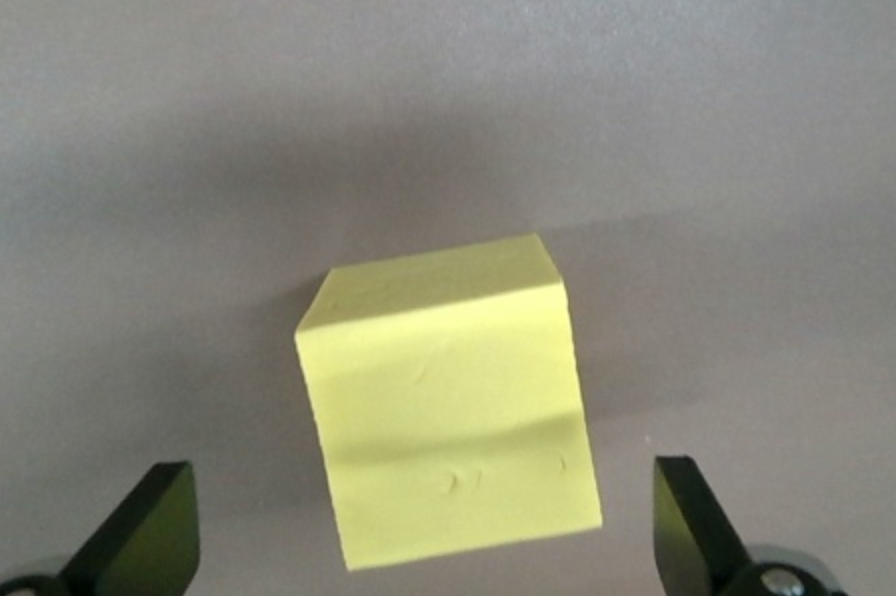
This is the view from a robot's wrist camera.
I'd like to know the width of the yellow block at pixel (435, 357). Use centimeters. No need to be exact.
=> 6 cm
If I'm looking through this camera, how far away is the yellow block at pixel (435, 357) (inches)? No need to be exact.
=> 7 in
